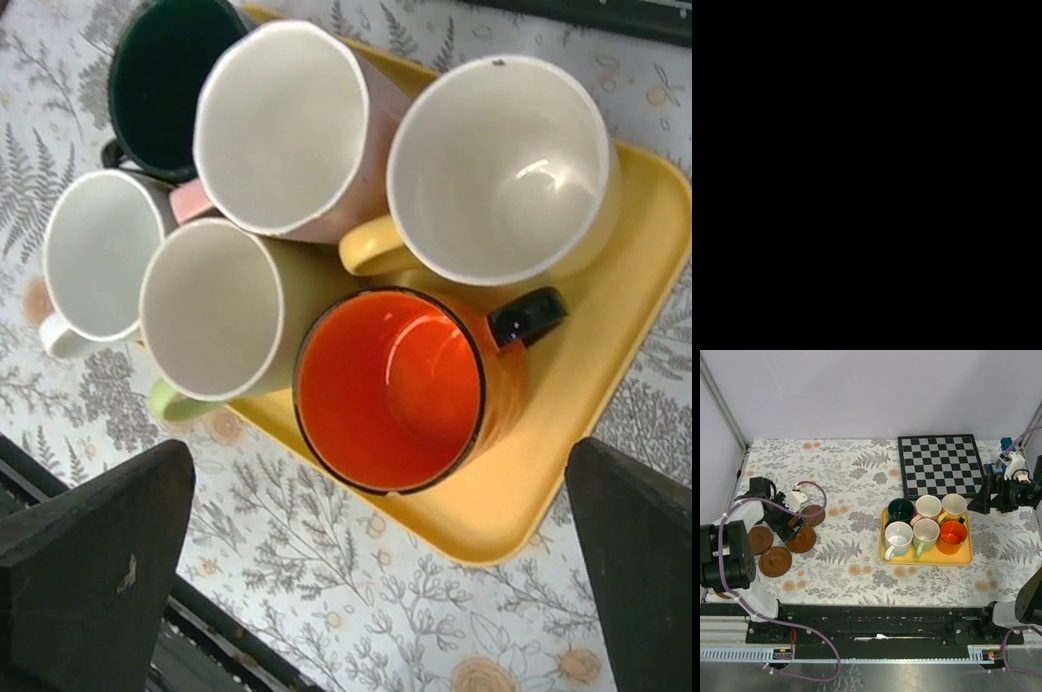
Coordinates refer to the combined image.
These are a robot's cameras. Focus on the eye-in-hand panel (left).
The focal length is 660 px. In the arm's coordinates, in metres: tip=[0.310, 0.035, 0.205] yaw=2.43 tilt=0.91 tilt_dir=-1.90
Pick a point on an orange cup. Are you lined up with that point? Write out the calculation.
Orange cup: at (403, 389)
Going straight down, the gripper lands at: (556, 391)
Gap right in the picture ≈ -0.077 m
Gap up in the picture ≈ 0.000 m
Picture right, in the arm's axes = (cos(yaw), sin(yaw)) = (cos(2.43), sin(2.43)) = (-0.757, 0.653)
Picture up, in the arm's axes = (-sin(yaw), cos(yaw)) = (-0.653, -0.757)
Move = gap right × picture right + gap up × picture up = -0.077 × (-0.757, 0.653) + 0.000 × (-0.653, -0.757) = (0.058, -0.050) m
Goal = tip + move = (0.310, 0.035) + (0.058, -0.050) = (0.368, -0.015) m
Length of the move = √(0.058² + (-0.050)²) = 0.077 m
Lined up (within 0.02 m)? 0.077 ≥ 0.02, so no
